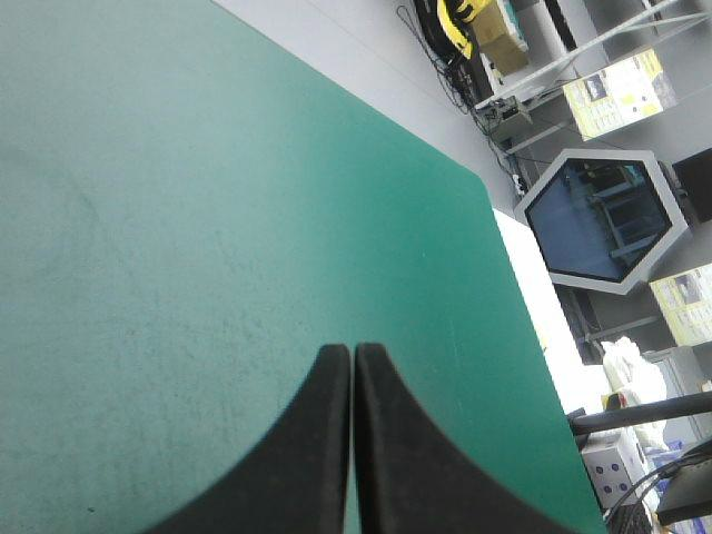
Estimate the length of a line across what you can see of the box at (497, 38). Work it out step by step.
True span ≈ 33.9 cm
Edges: (478, 47), (518, 29)
Span in the image = √((518 - 478)² + (47 - 29)²) = 44 px
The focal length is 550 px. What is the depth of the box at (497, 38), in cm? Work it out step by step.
Depth = focal length · true span / span in the image = 550 · 33.9 / 44 = 423.8 cm
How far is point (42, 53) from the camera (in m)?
0.355
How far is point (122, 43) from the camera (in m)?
0.416
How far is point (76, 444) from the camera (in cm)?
27.8
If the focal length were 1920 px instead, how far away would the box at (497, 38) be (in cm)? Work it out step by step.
Depth = focal length · true span / span in the image = 1920 · 33.9 / 44 = 1479.3 cm
